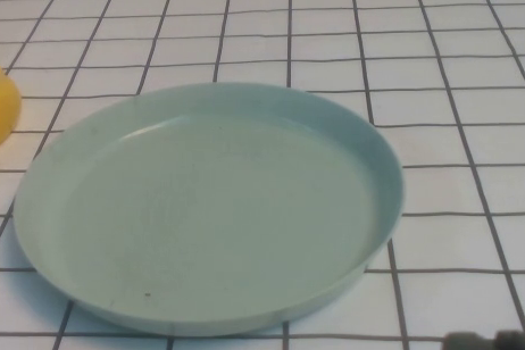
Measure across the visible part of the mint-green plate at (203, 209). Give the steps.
Actual size ~ 19.5 cm
Opposite edges: (15, 209), (400, 209)
Size in pixels = 400 - 15 = 385 px
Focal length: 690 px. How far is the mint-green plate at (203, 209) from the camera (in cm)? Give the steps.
Depth = focal length * actual size / size in pixels = 690 * 19.5 / 385 = 34.9 cm
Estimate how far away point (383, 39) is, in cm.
51.2
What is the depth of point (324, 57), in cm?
49.7
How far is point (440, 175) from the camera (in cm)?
38.6
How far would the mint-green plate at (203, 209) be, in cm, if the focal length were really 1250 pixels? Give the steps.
Depth = focal length * actual size / size in pixels = 1250 * 19.5 / 385 = 63.3 cm
